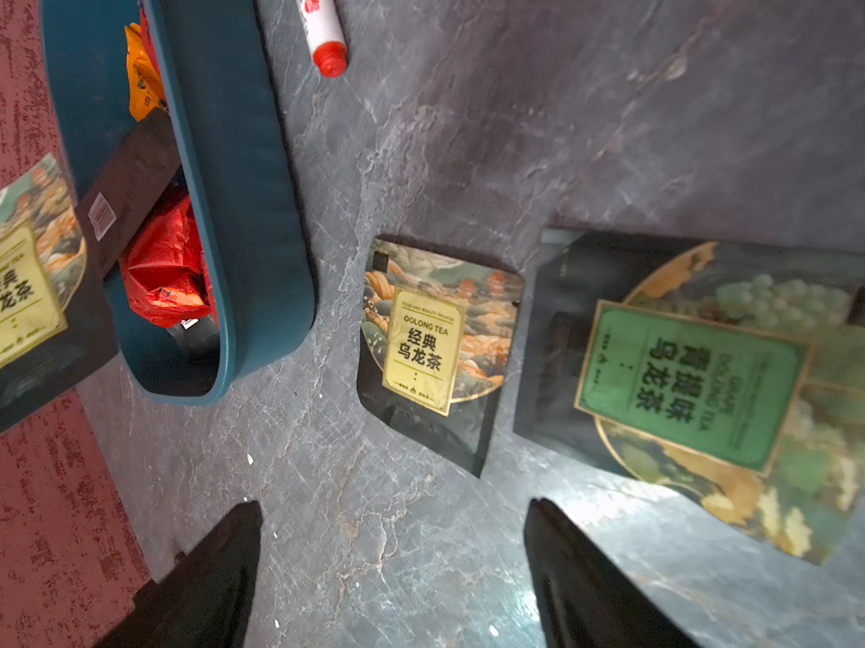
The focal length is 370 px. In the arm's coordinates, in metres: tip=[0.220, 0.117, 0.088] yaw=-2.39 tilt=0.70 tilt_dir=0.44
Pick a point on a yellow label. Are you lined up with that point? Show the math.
Yellow label: at (9, 303)
Spot straight below the gripper: (509, 404)
Error right in the image: about -0.159 m
Error up in the image: about 0.039 m
Image right, in the arm's axes = (cos(yaw), sin(yaw)) = (cos(-2.39), sin(-2.39)) = (-0.731, -0.683)
Image up, in the arm's axes = (-sin(yaw), cos(yaw)) = (0.683, -0.731)
Move = error right * image right + error up * image up = -0.159 * (-0.731, -0.683) + 0.039 * (0.683, -0.731) = (0.143, 0.080) m
Target = tip + move = (0.220, 0.117) + (0.143, 0.080) = (0.363, 0.197) m
Length of the move = sqrt(0.143^2 + 0.080^2) = 0.164 m
Lined up (within 0.02 m)? 0.164 >= 0.02, so no
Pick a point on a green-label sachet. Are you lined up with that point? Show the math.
Green-label sachet: at (706, 382)
Spot straight below the gripper: (509, 404)
Error right in the image: about 0.060 m
Error up in the image: about 0.027 m
Image right, in the arm's axes = (cos(yaw), sin(yaw)) = (cos(-2.39), sin(-2.39)) = (-0.731, -0.683)
Image up, in the arm's axes = (-sin(yaw), cos(yaw)) = (0.683, -0.731)
Move = error right * image right + error up * image up = 0.060 * (-0.731, -0.683) + 0.027 * (0.683, -0.731) = (-0.025, -0.061) m
Target = tip + move = (0.220, 0.117) + (-0.025, -0.061) = (0.195, 0.056) m
Length of the move = sqrt((-0.025)^2 + (-0.061)^2) = 0.066 m
Lined up (within 0.02 m)? 0.066 >= 0.02, so no
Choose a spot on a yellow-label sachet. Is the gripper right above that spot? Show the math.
Yellow-label sachet: at (436, 346)
Spot straight below the gripper: (509, 404)
Error right in the image: about -0.034 m
Error up in the image: about 0.018 m
Image right, in the arm's axes = (cos(yaw), sin(yaw)) = (cos(-2.39), sin(-2.39)) = (-0.731, -0.683)
Image up, in the arm's axes = (-sin(yaw), cos(yaw)) = (0.683, -0.731)
Move = error right * image right + error up * image up = -0.034 * (-0.731, -0.683) + 0.018 * (0.683, -0.731) = (0.037, 0.010) m
Target = tip + move = (0.220, 0.117) + (0.037, 0.010) = (0.257, 0.127) m
Length of the move = sqrt(0.037^2 + 0.010^2) = 0.038 m
Lined up (within 0.02 m)? 0.038 >= 0.02, so no
